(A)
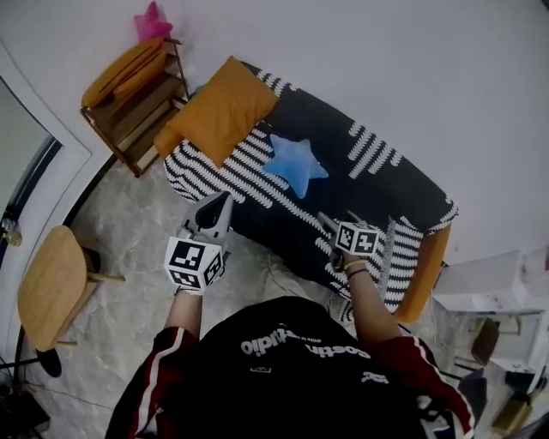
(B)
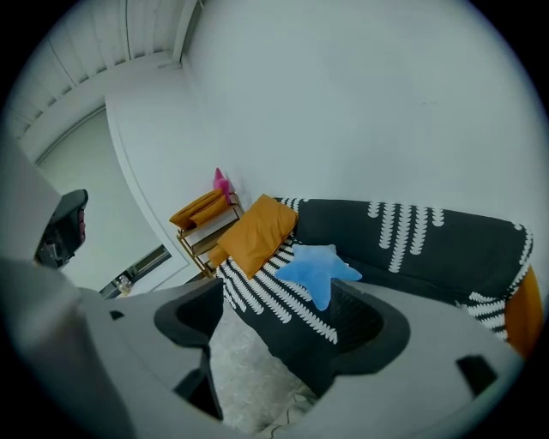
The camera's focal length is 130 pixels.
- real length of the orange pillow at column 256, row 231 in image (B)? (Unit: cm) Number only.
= 46.6
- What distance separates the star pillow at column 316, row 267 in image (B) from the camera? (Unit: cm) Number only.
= 46.1
